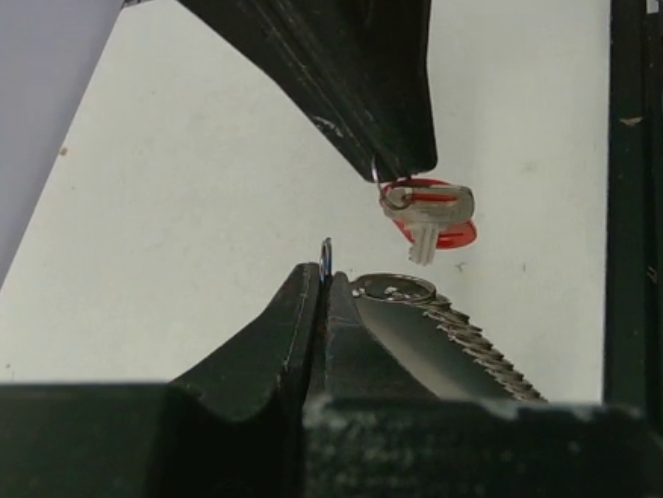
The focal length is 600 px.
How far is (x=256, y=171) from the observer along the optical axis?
2.051 ft

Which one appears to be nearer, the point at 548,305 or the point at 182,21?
the point at 548,305

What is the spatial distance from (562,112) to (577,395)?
0.229m

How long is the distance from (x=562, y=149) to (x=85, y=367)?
0.511m

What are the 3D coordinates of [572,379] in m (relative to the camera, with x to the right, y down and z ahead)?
(0.163, 0.088, 0.404)

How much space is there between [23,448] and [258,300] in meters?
0.527

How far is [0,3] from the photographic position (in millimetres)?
758

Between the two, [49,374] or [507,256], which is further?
[49,374]

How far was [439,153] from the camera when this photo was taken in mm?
526

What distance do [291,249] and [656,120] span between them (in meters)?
0.325

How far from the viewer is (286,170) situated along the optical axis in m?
0.605

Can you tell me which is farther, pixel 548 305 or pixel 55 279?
pixel 55 279

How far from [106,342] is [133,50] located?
441 millimetres

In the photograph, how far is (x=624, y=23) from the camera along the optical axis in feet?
1.610

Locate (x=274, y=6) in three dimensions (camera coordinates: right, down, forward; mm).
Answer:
(-13, -55, 132)

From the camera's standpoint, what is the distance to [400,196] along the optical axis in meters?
0.162

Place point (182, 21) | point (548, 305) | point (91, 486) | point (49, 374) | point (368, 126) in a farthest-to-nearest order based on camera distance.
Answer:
point (182, 21)
point (49, 374)
point (548, 305)
point (368, 126)
point (91, 486)

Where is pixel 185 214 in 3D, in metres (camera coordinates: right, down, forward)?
(-0.159, -0.038, 0.652)

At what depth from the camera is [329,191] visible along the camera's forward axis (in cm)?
56.7

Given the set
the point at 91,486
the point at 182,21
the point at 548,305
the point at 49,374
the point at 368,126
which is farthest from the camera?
the point at 182,21

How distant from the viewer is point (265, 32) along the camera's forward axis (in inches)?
5.41

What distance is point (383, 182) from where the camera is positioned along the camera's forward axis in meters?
0.162

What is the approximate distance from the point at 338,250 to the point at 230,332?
0.413 feet
